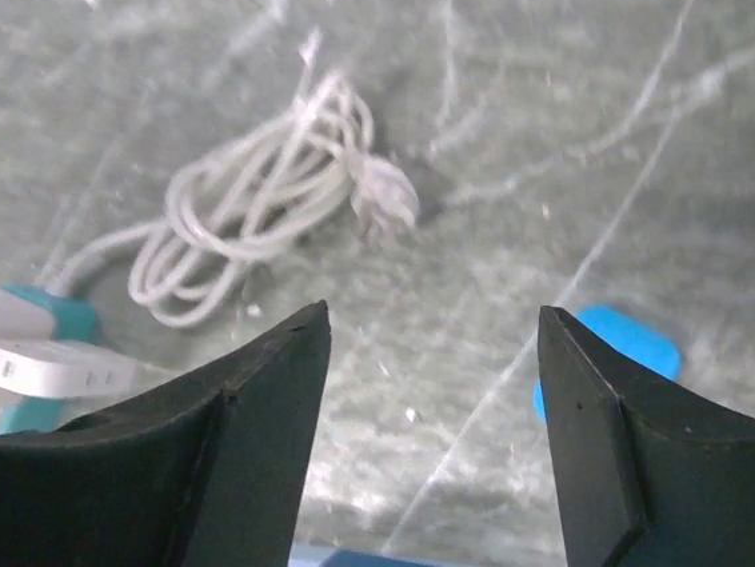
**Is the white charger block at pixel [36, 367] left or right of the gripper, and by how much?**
left by 19.1 cm

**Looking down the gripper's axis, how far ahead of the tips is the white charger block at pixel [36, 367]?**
4.6 cm

